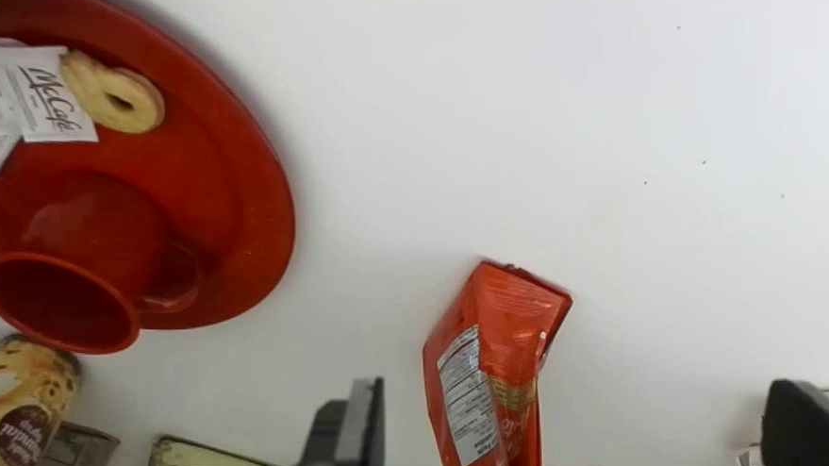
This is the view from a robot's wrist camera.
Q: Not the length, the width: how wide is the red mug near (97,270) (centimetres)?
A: 11.4 cm
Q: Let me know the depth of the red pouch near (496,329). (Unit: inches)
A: 17.0 in
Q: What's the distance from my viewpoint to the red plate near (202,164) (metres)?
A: 0.420 m
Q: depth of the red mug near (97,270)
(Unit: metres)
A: 0.390 m
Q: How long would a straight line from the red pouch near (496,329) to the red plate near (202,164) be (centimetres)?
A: 20.6 cm
